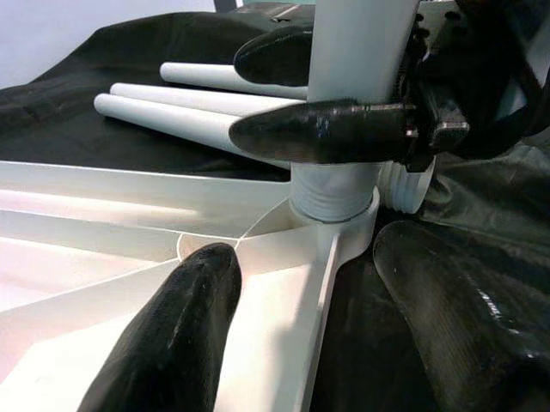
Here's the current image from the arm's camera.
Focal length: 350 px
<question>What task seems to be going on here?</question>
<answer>Fitting a white tube into the corner of a white plastic panel</answer>
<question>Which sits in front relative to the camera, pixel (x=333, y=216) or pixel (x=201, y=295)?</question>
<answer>Pixel (x=201, y=295).</answer>
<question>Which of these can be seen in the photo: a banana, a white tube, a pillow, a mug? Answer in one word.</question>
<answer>Tube</answer>
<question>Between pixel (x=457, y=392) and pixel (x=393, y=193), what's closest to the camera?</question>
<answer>Pixel (x=457, y=392).</answer>
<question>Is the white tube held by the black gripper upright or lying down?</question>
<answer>The tube in the gripper is upright.</answer>
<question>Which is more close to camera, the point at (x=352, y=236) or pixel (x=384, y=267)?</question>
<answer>Pixel (x=384, y=267).</answer>
